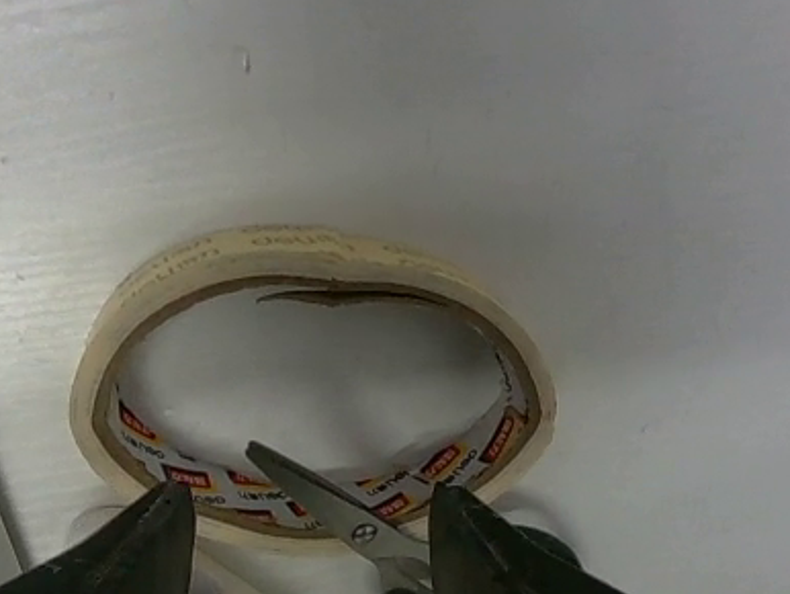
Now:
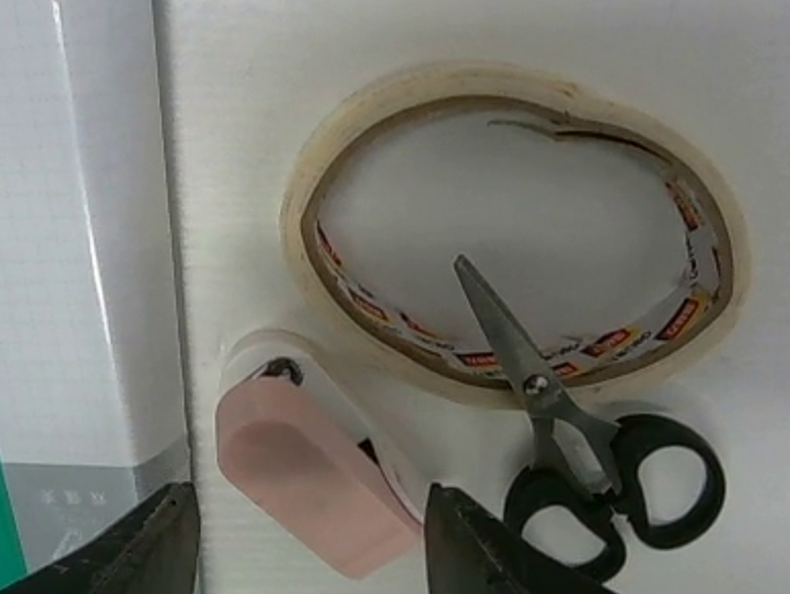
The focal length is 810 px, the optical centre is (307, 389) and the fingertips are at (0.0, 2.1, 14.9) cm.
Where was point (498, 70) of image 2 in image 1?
[255, 251]
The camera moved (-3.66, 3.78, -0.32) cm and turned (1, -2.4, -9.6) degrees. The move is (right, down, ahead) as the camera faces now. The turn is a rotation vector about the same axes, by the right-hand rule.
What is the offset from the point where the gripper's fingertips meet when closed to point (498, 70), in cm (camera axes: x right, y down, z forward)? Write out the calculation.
In image 1: (255, 251)
Lens distortion: small
With the camera's turn undone = (255, 251) rotated by (-1, 2.4, 9.6) degrees = (311, 262)
Disparity in y = 262 - 70 = 192 px
Pixels from centre = 262 - 389 = -127 px
Depth = (focal length * move down - pixels from centre * move ahead) / disparity = (810 * 3.78 - (-127) * (-0.32)) / 192 = (3061.8 - 40.64) / 192 = 3021.16 / 192 = 15.7 cm
Right of the camera = (x - centre x) * depth / focal length = (498 - 307) * 15.7 / 810 = 3.7 cm
Down from the camera = (y - centre y) * depth / focal length = (70 - 389) * 15.7 / 810 = -6.2 cm
Offset = (right, down, depth) - fingertips = (3.7, -6.2, 15.7) - (0.0, 2.1, 14.9) = (3.7, -8.3, 0.8) cm
Between the fingers? no
